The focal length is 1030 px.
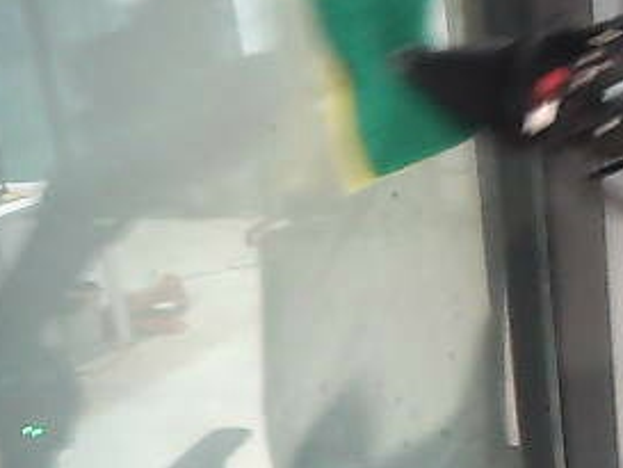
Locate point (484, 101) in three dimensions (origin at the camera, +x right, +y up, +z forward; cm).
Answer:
(8.0, 6.1, 51.1)

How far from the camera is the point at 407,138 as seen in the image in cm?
51.4

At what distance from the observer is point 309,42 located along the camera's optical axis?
1.686 feet

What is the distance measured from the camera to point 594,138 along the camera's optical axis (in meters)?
0.489

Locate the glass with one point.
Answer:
[190, 368]

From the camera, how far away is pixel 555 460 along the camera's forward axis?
81.8cm

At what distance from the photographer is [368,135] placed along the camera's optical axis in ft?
1.693

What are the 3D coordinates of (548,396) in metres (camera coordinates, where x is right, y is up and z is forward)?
(0.179, -0.124, 0.806)

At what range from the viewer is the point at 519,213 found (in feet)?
2.539

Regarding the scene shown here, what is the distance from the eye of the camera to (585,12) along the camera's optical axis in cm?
70.6

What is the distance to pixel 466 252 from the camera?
0.786 m
